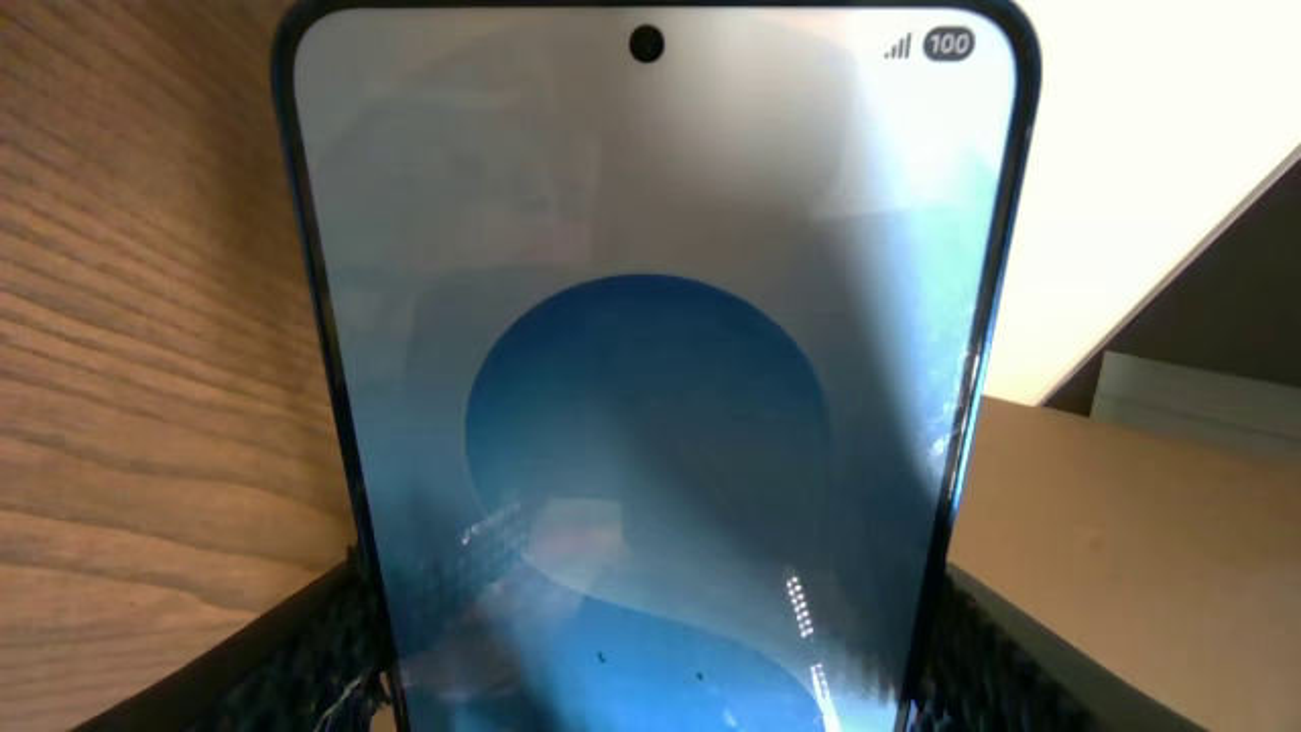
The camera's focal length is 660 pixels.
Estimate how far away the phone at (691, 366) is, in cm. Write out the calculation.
Actual span ≈ 7.1 cm
Endpoints: (328, 366), (982, 366)
Span in the image = 982 − 328 = 654 px
Depth = focal length × actual span ÷ span in the image = 660 × 7.1 ÷ 654 = 7.2 cm
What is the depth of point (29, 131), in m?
0.166
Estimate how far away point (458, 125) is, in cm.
6.3
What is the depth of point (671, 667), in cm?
8.6
